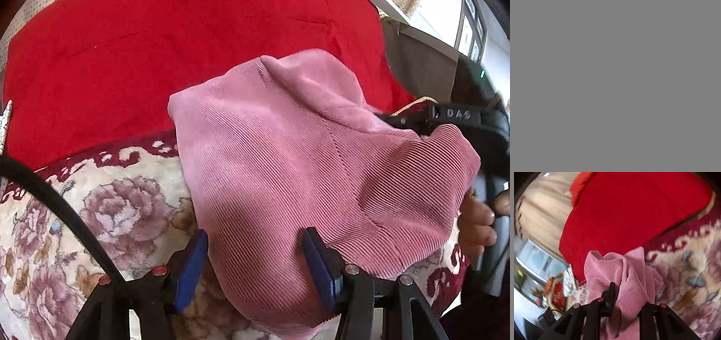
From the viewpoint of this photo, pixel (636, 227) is 0.308 metres away.
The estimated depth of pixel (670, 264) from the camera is 0.181 metres.
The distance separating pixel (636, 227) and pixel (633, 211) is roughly 0.075 metres.
